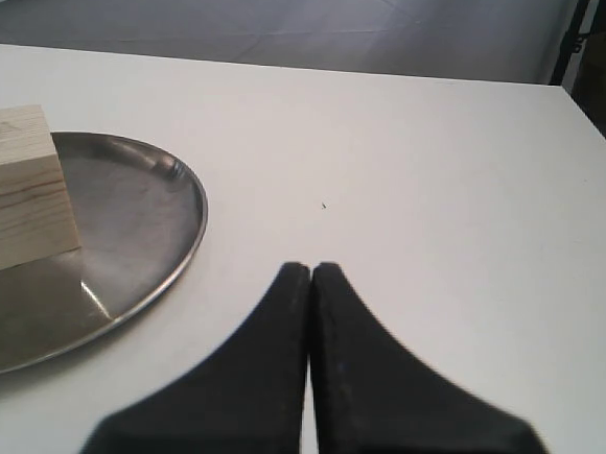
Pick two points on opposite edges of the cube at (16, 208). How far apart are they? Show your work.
Actual size ≈ 10.8 cm
Opposite edges: (1, 110), (25, 262)
Apparent size = √((25 - 1)² + (262 - 110)²) = 154 px
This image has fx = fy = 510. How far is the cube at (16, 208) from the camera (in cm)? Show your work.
Depth = focal length × actual size / apparent size = 510 × 10.8 / 154 = 35.8 cm
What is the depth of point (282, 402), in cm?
6.1
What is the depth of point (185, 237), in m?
0.38
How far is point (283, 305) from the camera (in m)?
0.09
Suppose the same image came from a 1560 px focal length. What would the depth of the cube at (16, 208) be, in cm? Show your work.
Depth = focal length × actual size / apparent size = 1560 × 10.8 / 154 = 109.4 cm
